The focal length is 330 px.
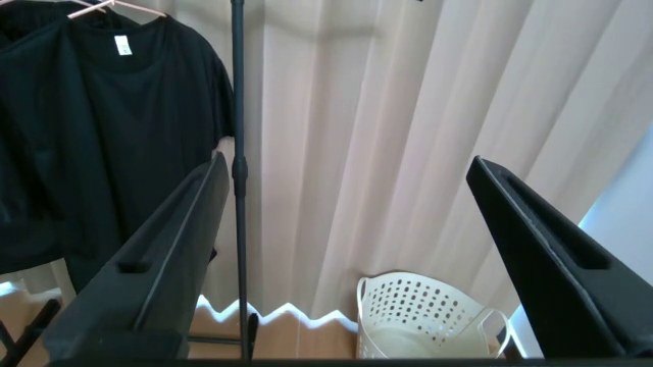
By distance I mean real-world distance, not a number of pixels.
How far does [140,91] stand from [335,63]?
16.70 inches

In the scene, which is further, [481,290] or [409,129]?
[481,290]

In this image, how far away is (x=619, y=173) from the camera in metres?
0.94

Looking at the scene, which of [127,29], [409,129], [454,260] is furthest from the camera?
[454,260]

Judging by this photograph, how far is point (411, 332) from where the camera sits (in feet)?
4.25

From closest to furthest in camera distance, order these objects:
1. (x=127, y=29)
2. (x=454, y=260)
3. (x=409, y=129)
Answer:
(x=127, y=29) < (x=409, y=129) < (x=454, y=260)

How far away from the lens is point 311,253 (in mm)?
1119

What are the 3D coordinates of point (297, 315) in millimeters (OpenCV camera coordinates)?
(-113, 532, 1320)

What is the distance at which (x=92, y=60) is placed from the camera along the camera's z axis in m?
0.61

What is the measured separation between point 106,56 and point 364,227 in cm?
79.3

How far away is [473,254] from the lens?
3.701 feet

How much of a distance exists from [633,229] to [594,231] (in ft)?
0.35

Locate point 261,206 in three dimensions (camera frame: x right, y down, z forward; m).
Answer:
(-0.192, 0.070, 0.992)

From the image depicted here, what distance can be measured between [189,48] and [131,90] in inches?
5.86

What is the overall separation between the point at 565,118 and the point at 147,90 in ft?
3.27

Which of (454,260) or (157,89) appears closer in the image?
(157,89)

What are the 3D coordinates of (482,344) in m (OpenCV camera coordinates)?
(0.519, 0.534, 1.082)

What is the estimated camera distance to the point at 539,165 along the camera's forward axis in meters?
0.91

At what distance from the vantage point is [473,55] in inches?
29.31

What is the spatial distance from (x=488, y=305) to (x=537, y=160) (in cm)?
67.6

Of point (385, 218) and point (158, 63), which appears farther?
point (385, 218)

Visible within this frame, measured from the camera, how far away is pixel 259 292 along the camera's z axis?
4.029 feet

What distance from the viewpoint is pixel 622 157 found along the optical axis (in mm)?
904
